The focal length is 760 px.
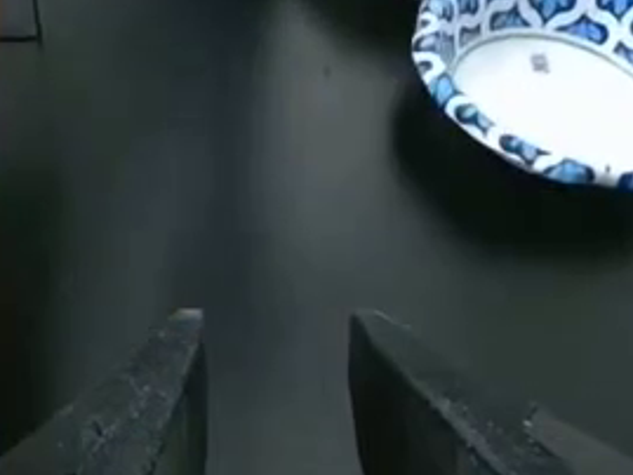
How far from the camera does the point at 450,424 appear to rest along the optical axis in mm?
74

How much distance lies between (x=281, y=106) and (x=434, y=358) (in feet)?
1.252

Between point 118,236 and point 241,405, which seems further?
point 118,236

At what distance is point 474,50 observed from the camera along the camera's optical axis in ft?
1.664

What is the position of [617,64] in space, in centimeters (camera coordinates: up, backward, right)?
(11.1, -51.4, 19.0)

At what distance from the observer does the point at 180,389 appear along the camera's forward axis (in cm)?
7.8

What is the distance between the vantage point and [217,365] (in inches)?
13.76

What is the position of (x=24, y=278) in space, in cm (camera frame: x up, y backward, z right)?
(-2.0, -35.9, -14.3)

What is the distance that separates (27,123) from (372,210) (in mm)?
202

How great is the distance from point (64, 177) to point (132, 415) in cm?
35.4

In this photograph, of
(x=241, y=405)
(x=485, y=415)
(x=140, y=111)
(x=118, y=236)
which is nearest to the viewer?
(x=485, y=415)

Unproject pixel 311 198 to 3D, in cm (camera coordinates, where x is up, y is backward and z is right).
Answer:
(2.1, -42.1, -0.4)

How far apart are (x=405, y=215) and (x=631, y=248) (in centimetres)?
12.2

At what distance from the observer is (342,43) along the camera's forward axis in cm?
50.7

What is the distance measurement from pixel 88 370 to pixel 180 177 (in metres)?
0.125

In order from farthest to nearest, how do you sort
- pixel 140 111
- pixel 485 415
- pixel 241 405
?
pixel 140 111, pixel 241 405, pixel 485 415

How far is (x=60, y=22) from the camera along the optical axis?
18.76 inches

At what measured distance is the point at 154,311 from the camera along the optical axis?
36.1cm

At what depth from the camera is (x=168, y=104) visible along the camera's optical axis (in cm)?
44.7

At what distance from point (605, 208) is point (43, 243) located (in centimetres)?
30.9

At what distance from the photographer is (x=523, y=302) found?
40.1cm

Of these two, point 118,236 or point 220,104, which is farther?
point 220,104

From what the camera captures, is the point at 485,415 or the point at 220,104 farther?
the point at 220,104
